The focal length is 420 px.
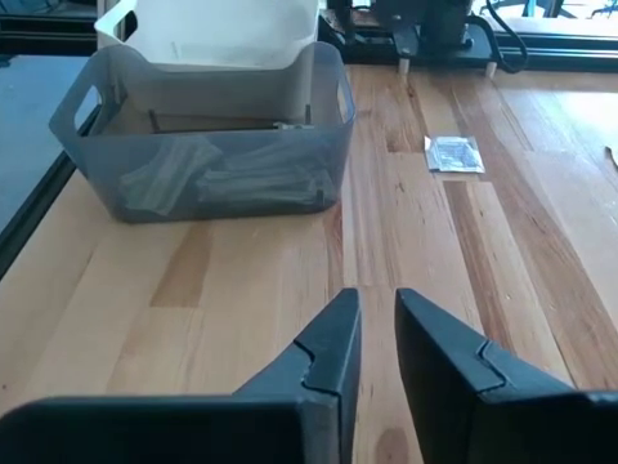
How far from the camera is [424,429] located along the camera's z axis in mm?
80

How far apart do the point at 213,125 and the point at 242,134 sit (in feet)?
0.47

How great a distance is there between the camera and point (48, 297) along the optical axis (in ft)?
0.92

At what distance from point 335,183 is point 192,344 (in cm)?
14.7

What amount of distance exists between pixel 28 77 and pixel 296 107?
2.57 m

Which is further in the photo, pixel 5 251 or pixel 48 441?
pixel 5 251

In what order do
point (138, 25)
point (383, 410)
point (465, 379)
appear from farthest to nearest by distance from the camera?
point (138, 25) → point (383, 410) → point (465, 379)

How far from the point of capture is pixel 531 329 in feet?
0.83

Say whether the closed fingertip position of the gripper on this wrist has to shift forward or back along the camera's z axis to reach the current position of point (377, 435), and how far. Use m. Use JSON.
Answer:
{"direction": "forward", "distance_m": 0.105}

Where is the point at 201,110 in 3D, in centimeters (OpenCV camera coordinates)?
(-9.9, -11.4, 39.8)

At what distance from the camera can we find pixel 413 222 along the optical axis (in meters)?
0.32

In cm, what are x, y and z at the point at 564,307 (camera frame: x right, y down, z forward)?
(16.9, 5.0, 26.2)

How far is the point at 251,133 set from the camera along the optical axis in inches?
10.70

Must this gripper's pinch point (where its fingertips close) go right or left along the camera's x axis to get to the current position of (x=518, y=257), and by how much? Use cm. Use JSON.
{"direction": "right", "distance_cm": 13.3}

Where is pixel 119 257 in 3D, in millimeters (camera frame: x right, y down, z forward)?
(-131, 18, 301)

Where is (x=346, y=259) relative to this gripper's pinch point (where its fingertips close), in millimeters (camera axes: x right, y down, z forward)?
(8, 0, 187)

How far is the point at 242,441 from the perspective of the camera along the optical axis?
3.6cm

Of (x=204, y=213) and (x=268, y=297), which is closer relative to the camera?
(x=268, y=297)

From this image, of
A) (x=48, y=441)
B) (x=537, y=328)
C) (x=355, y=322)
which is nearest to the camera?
(x=48, y=441)

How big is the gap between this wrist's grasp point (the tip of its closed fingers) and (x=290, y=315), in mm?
163

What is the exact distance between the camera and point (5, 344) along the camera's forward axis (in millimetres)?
256

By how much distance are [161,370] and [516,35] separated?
0.52m

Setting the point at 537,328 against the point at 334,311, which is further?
the point at 537,328

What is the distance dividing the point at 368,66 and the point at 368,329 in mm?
358

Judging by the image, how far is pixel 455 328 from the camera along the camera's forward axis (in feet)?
0.26

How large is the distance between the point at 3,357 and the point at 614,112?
0.57m

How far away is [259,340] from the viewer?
0.831 ft
